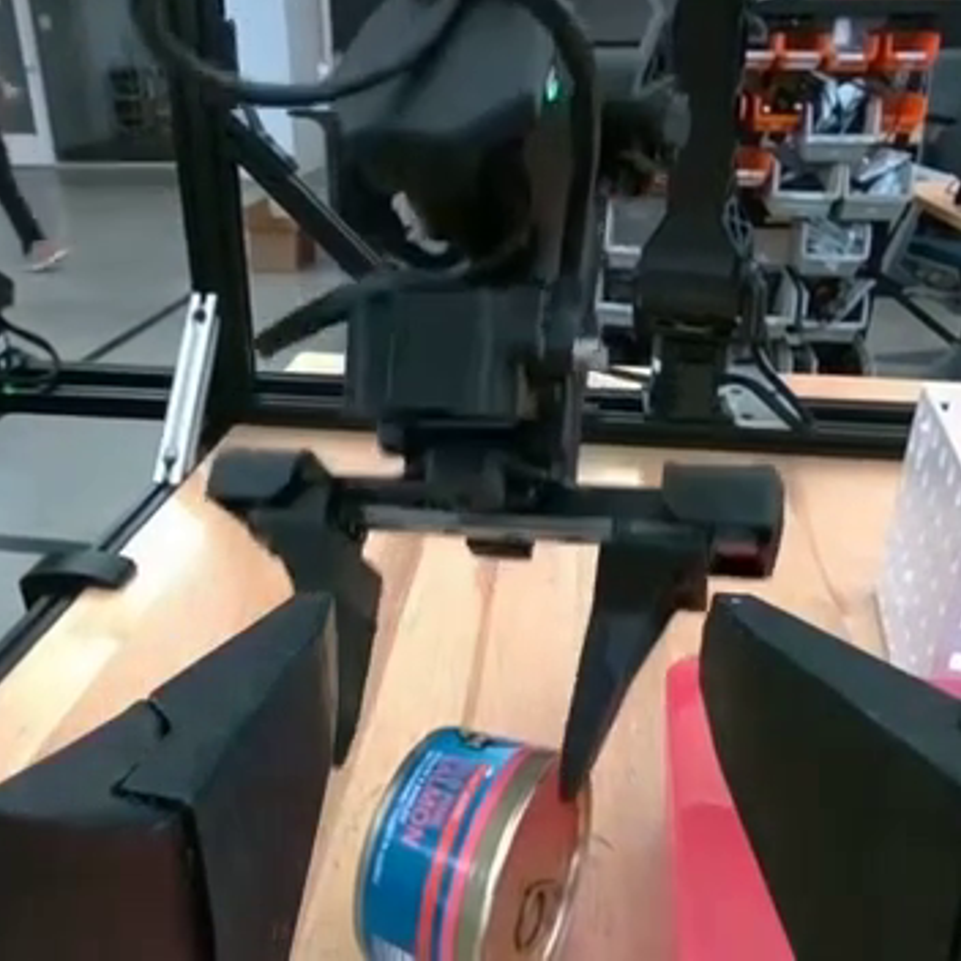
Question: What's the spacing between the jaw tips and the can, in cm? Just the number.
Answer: 15

